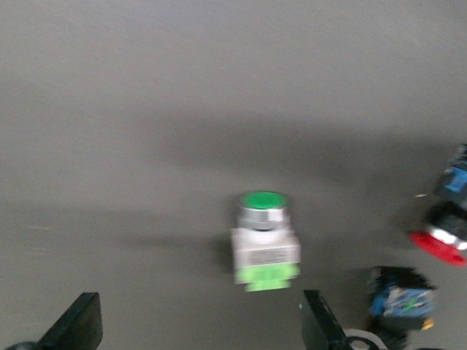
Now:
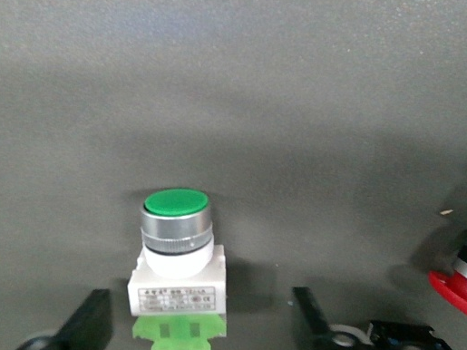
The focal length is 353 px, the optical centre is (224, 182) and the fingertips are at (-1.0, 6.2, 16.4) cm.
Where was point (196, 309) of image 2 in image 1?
[278, 261]
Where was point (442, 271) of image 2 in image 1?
[418, 231]
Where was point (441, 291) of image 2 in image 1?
[417, 242]
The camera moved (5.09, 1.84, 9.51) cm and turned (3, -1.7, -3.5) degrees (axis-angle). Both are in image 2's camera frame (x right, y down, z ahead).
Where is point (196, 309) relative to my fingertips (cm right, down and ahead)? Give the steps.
In image 1: (278, 261)
Lens distortion: small
Without the rotation = (278, 261) rotated by (-3, 1.7, 3.5) degrees = (284, 285)
Parallax in x = 284 - 196 = 88 px
Pixels from centre = 284 - 224 = 60 px
Depth = (focal length * move right - pixels from centre * move ahead) / parallax = (353 * 5.09 - 60 * 9.51) / 88 = (1796.77 - 570.6) / 88 = 1226.17 / 88 = 13.9 cm
Right of the camera = (x - centre x) * depth / focal length = (196 - 224) * 13.9 / 353 = -1.1 cm
Down from the camera = (y - centre y) * depth / focal length = (309 - 182) * 13.9 / 353 = 5.0 cm
Offset = (right, down, depth) - fingertips = (-1.1, 5.0, 13.9) - (-1.0, 6.2, 16.4) = (-0.1, -1.2, -2.5) cm
Between the fingers? maybe
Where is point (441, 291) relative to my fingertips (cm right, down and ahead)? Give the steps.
In image 1: (417, 242)
Lens distortion: small
Without the rotation = (417, 242) rotated by (-3, 1.7, 3.5) degrees = (428, 275)
Parallax in y = 275 - 291 = -16 px
Pixels from centre = 275 - 182 = 93 px
Depth = (focal length * move down - pixels from centre * move ahead) / parallax = (353 * 1.84 - 93 * 9.51) / (-16) = (649.52 - 884.43) / (-16) = -234.91 / (-16) = 14.7 cm
Right of the camera ≈ 9.2 cm
Down from the camera ≈ 4.6 cm
Offset = (right, down, depth) - fingertips = (9.2, 4.6, 14.7) - (-1.0, 6.2, 16.4) = (10.2, -1.6, -1.7) cm
Between the fingers? no
